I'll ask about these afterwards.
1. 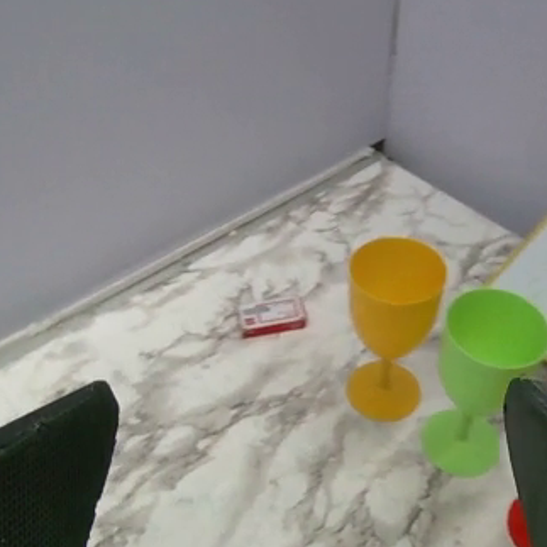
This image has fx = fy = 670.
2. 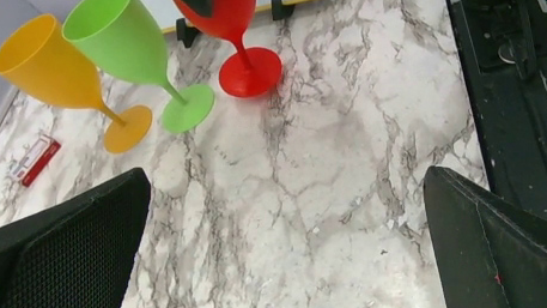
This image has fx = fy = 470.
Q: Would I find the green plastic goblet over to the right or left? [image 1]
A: right
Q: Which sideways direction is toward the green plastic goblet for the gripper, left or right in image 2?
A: left
